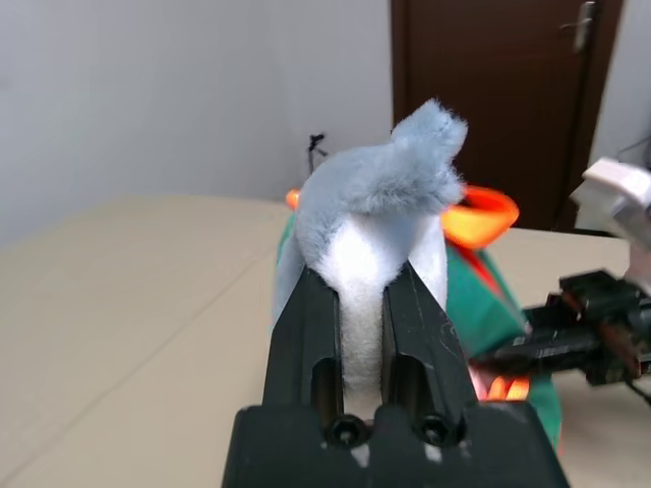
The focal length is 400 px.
The scene depth at pixel <618, 33> is 174 centimeters.
The distance from the camera to pixel <512, 102> comes out to 205 centimeters.
Pixel <561, 99> lies at roughly 197 centimeters from the camera.
Pixel <277, 110> has a depth from the camera of 227 centimeters.
Going straight from pixel <578, 20> to pixel <512, 102> covers 41 centimeters.
The scene depth at pixel <578, 20> is 179 centimeters.
